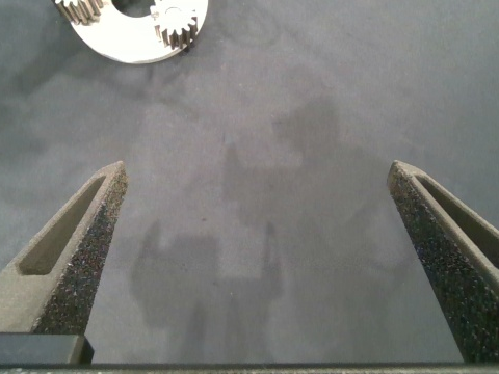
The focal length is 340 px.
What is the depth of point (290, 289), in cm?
30.9
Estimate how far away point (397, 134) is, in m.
0.337
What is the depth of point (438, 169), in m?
0.335
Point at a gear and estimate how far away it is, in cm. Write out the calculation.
Pixel: (176, 19)
Edge pixels: (155, 24), (198, 24)
Size in pixels = 198 - 155 = 43 px
Actual size ≈ 3.9 cm
Depth = focal length * actual size / size in pixels = 340 * 3.9 / 43 = 30.8 cm
